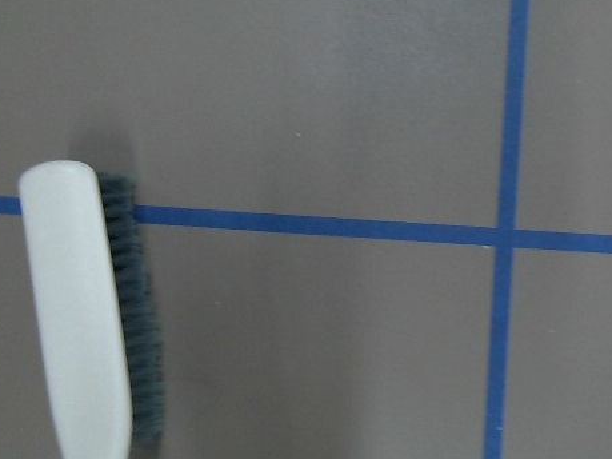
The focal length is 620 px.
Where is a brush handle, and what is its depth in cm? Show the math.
Pixel: (78, 310)
Opposite edges: (49, 390), (128, 380)
Size in pixels = √((128 − 49)² + (390 − 380)²) = 80 px
Real size ≈ 3.8 cm
Depth = focal length × real size / size in pixels = 620 × 3.8 / 80 = 29.4 cm
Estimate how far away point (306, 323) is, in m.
0.340
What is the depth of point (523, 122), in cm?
33.6
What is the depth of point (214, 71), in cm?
34.5
